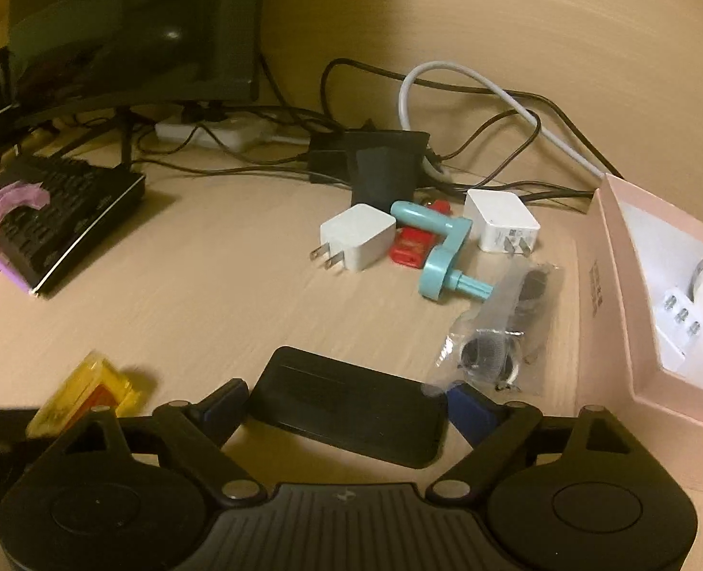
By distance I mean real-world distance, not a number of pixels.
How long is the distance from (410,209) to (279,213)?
0.108 meters

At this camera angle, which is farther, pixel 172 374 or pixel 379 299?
pixel 379 299

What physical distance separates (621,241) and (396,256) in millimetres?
142

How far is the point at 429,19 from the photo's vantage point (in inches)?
10.25

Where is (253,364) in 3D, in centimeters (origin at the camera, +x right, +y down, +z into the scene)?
(-4.9, 4.0, 17.5)

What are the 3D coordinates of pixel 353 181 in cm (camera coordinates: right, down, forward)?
(0.2, -7.6, 25.5)

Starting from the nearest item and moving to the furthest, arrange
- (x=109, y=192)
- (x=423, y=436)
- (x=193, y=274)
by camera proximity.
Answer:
(x=423, y=436) < (x=193, y=274) < (x=109, y=192)

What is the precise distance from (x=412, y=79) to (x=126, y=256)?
0.874 ft

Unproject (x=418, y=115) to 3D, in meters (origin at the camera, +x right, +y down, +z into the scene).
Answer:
(0.067, -0.171, 0.329)

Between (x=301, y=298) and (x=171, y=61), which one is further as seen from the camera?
(x=171, y=61)

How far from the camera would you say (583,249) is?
234mm

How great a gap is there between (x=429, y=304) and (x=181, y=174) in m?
0.301

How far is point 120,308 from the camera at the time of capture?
20.2cm

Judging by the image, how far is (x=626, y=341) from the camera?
122mm

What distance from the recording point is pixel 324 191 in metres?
0.306

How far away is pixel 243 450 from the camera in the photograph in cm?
14.0

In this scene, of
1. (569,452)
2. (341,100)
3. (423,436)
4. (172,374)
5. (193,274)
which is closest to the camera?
(569,452)

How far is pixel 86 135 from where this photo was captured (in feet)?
1.491

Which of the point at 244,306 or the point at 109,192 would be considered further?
the point at 109,192

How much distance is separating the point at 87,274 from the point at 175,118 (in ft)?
0.994

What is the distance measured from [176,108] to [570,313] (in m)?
0.547

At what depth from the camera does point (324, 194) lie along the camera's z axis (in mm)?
302

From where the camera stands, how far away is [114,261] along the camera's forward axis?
0.785 ft
